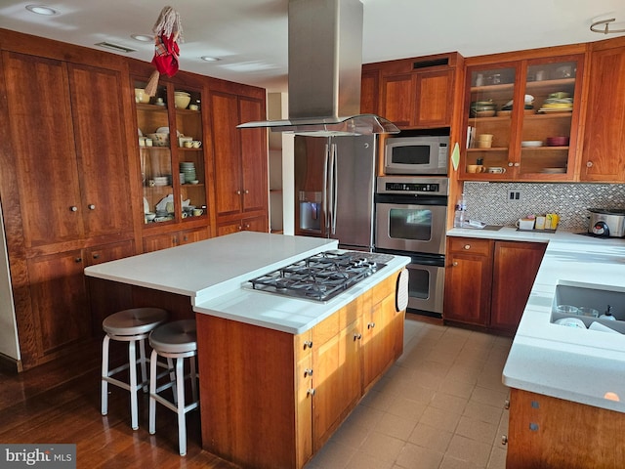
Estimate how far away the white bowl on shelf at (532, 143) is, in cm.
361.7
